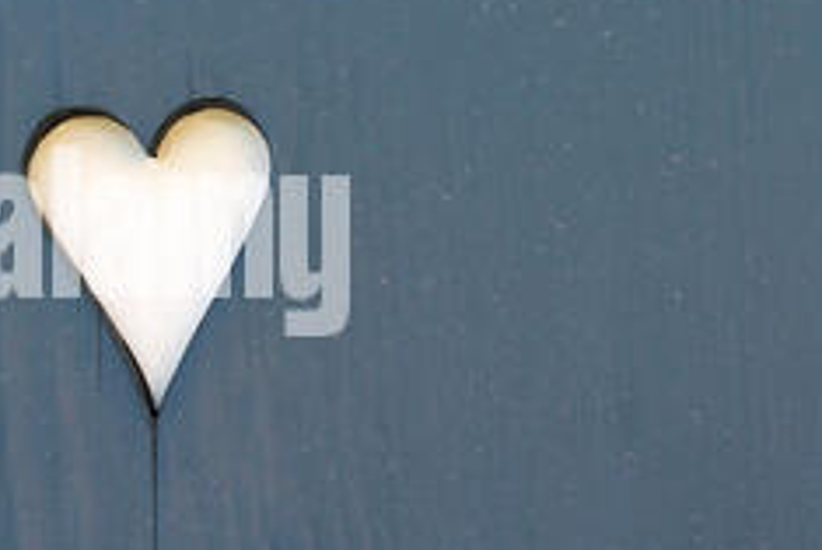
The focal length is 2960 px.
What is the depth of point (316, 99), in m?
1.04
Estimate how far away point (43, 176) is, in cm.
103.3
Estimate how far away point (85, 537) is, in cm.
103.7
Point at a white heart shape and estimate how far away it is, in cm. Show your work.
Location: (152, 222)
Opposite edges: (155, 408), (173, 120)
Apparent size = sqrt((173 - 155)**2 + (408 - 120)**2) = 289 px
Actual size ~ 10.0 cm
Distance from the camera = focal length * actual size / apparent size = 2960 * 10.0 / 289 = 102.4 cm
